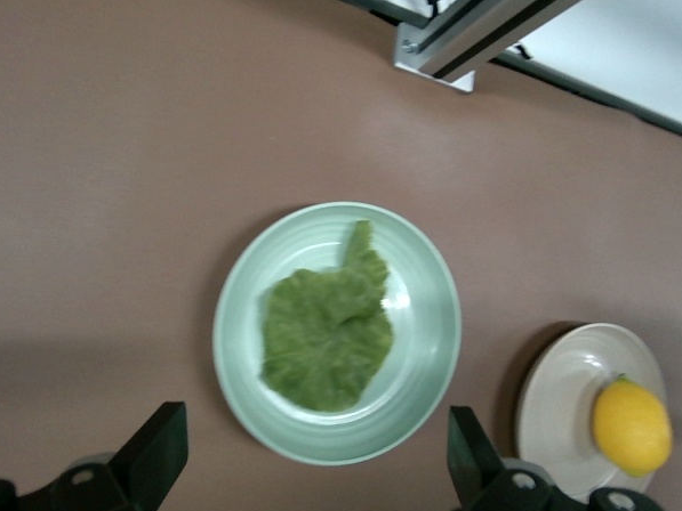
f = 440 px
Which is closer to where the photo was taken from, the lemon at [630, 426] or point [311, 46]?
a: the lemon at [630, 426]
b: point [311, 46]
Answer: b
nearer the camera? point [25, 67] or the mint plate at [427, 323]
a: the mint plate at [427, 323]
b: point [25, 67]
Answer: b
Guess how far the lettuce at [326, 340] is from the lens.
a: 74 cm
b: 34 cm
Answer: b
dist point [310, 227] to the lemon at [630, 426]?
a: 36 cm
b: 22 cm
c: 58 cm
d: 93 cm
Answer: a
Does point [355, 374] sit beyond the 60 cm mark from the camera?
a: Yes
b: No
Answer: b
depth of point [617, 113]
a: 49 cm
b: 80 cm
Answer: a
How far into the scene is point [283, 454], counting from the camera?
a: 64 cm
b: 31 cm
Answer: b
